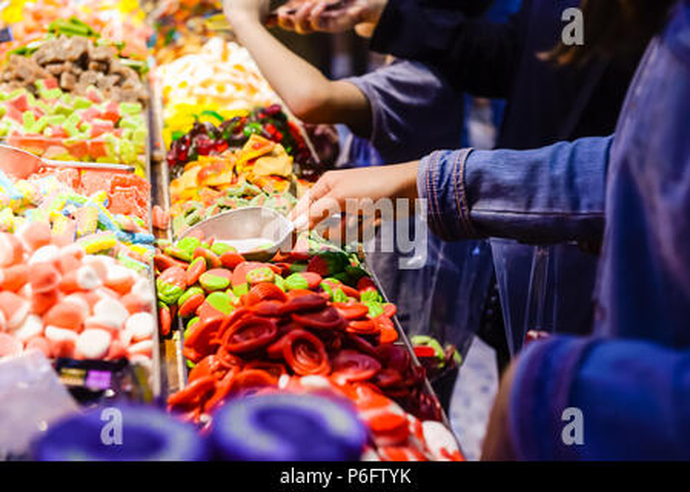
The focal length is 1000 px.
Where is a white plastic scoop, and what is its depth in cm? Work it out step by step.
Location: (249, 231)
Edges: (185, 231), (291, 236)
Apparent size = sqrt((291 - 185)^2 + (236 - 231)^2) = 106 px
True size ≈ 12.0 cm
Distance = focal length * true size / apparent size = 1000 * 12.0 / 106 = 113.2 cm
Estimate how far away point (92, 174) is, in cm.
122.7
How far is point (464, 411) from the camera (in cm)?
167.3
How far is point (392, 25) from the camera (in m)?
1.367
